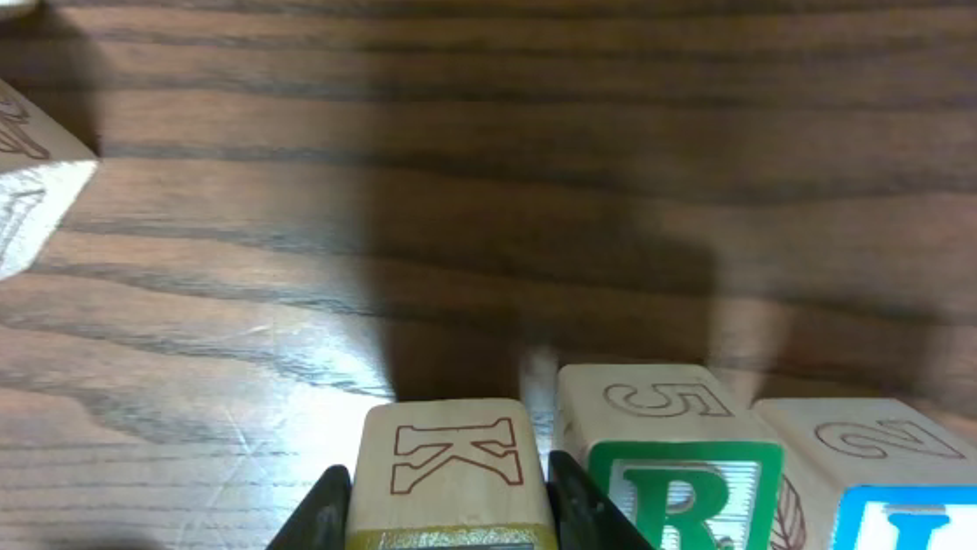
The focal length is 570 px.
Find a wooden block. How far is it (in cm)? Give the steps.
Pixel: (450, 521)
Endpoints: (349, 509), (548, 509)
Span in pixels = 548 − 349 = 199 px
Actual span ≈ 2.8 cm
Distance from the camera = focal length × actual span / span in pixels = 570 × 2.8 / 199 = 8.0 cm
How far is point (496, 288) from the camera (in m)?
0.11
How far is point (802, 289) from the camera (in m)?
0.11
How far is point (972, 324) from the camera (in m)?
0.11
